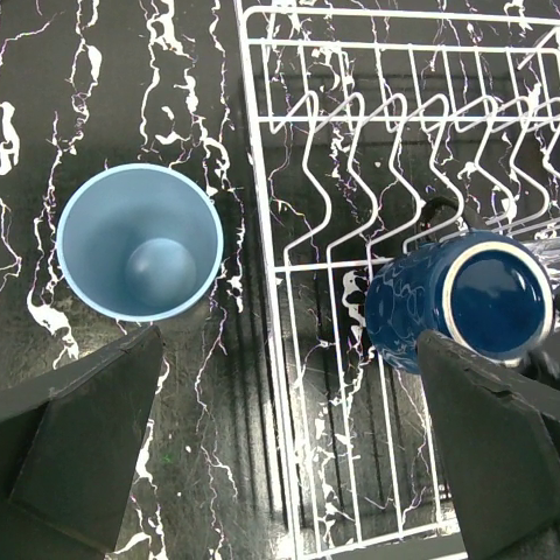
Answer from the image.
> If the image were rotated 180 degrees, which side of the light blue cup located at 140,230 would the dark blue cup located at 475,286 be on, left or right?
Left.
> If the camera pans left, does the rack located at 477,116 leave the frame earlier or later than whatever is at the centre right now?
Earlier.
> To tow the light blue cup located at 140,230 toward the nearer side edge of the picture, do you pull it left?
Yes.
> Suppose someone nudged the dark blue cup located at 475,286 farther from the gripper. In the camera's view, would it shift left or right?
Right.
